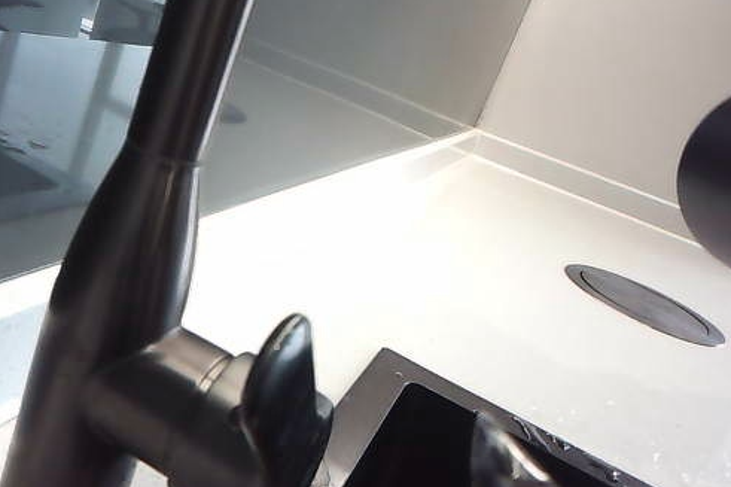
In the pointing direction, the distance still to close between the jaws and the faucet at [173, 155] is 0.107 metres.
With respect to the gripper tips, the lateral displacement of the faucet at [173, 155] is 0.020 metres left.
